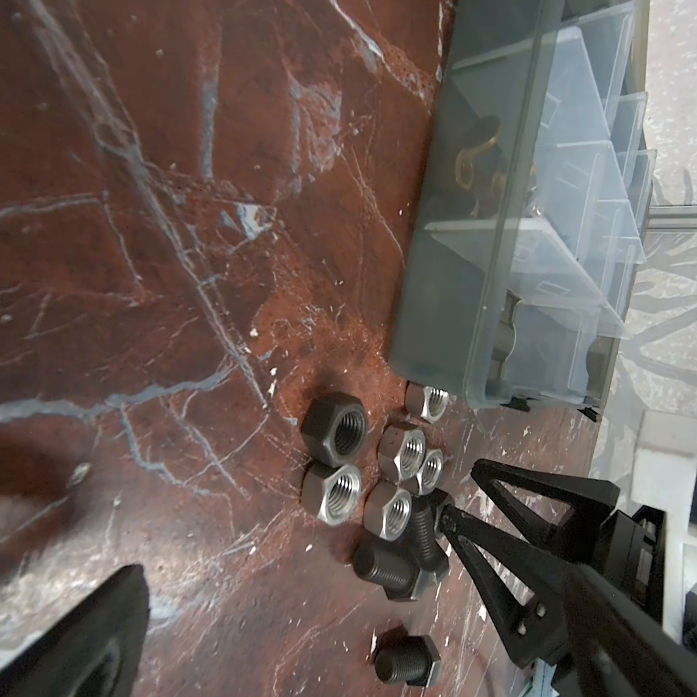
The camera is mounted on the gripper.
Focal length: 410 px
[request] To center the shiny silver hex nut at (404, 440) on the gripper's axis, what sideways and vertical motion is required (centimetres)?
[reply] 2.3 cm right and 3.3 cm down
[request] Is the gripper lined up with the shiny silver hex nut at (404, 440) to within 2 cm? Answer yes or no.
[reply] No
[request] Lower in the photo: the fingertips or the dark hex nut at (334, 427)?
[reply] The fingertips
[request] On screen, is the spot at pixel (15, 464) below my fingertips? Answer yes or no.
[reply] No
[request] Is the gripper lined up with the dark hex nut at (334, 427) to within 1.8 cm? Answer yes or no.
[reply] Yes
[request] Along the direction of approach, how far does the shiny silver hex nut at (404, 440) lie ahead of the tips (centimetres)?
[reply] Around 9.7 cm
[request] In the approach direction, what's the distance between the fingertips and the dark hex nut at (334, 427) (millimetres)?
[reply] Around 64 mm
